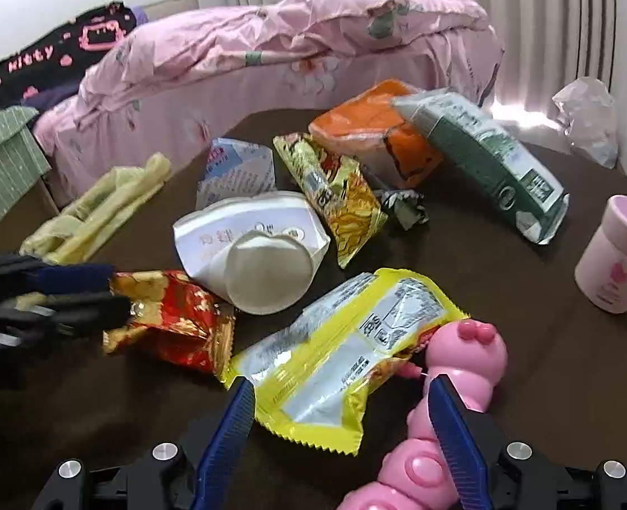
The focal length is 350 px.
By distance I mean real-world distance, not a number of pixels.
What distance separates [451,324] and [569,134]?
5.778ft

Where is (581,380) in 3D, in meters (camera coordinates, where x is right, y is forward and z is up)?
(0.144, 0.137, -0.064)

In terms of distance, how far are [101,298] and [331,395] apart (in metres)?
0.114

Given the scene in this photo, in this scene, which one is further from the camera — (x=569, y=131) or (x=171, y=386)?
(x=569, y=131)

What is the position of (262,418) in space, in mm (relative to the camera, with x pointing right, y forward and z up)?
(-22, 131, -66)

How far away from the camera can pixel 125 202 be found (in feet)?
0.898

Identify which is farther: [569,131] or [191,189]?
[569,131]

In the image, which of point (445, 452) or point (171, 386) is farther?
point (171, 386)

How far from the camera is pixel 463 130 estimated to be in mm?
242

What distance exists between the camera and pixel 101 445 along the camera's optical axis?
13.7 cm

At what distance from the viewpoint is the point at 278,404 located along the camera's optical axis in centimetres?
13.3

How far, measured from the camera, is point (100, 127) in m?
0.922

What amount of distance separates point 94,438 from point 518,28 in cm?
233.3

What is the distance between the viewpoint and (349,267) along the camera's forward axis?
0.221 m

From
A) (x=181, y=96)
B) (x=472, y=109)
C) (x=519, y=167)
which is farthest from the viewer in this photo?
(x=181, y=96)

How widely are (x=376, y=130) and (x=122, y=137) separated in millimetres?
920

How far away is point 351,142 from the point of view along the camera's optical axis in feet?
0.873

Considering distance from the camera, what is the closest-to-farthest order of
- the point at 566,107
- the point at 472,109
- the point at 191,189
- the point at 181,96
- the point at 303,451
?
the point at 303,451 → the point at 472,109 → the point at 191,189 → the point at 181,96 → the point at 566,107

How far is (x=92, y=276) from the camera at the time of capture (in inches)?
7.23

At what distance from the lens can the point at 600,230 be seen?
0.552 ft

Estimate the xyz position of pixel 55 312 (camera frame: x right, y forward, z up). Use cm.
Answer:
(-11.6, 12.3, -2.1)

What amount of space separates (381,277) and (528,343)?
0.093m

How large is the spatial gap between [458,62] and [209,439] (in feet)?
2.260
